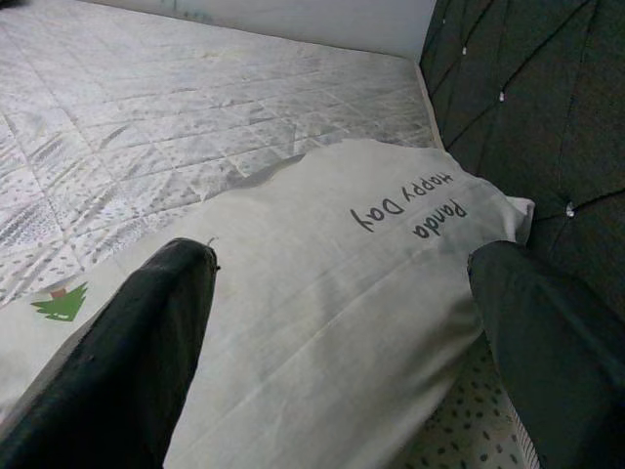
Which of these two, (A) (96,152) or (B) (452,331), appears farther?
(A) (96,152)

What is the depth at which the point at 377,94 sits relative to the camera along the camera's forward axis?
99.7cm

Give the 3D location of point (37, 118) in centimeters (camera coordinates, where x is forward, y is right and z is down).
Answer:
(72.7, -50.3, -20.5)

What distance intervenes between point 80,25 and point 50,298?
1066mm

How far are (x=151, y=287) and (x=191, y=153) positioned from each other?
681 millimetres

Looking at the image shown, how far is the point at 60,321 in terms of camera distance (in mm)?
299

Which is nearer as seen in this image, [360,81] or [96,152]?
[96,152]

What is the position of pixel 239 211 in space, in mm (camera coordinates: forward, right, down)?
(380, -69, -18)

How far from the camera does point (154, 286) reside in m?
0.071

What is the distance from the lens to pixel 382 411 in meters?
0.274

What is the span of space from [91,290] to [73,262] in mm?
214

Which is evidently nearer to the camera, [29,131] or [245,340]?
[245,340]

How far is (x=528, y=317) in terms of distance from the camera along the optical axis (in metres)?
0.078

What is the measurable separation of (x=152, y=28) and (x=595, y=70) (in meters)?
1.124

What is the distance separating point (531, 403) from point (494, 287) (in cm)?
2.5

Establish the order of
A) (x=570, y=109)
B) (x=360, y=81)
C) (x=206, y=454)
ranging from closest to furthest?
1. (x=206, y=454)
2. (x=570, y=109)
3. (x=360, y=81)

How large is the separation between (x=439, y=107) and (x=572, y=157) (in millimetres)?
525

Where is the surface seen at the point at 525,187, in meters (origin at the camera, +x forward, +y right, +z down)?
(0.497, 0.267, -0.055)

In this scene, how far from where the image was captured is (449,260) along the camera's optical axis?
366 mm

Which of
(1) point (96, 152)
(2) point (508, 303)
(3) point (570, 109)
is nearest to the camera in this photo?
(2) point (508, 303)

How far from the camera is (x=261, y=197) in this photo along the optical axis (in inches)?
15.80

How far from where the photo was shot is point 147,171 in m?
0.654

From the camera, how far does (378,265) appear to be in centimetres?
33.5
